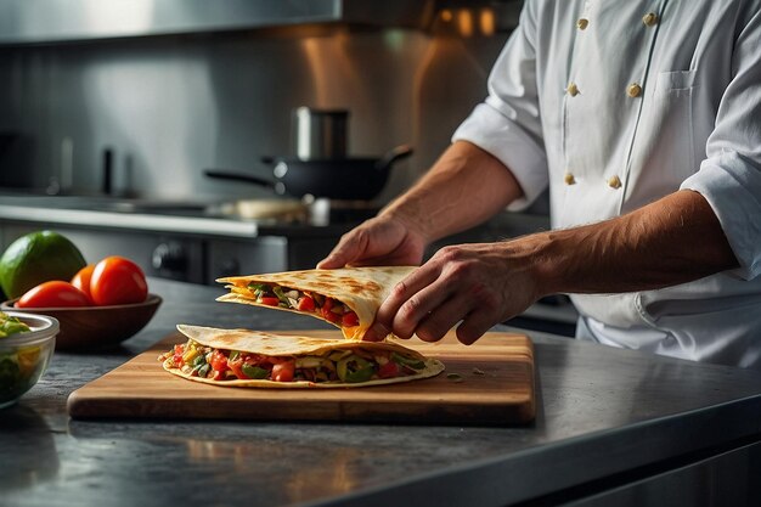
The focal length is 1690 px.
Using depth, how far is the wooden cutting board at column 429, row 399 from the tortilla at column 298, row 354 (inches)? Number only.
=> 5.7
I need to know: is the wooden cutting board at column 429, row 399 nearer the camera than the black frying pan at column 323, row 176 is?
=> Yes.
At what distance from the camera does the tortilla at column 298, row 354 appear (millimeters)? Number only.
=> 1476
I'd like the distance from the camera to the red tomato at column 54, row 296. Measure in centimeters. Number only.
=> 165.2
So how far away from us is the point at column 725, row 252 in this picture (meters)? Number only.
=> 1.601
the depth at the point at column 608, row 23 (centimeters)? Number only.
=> 184.5
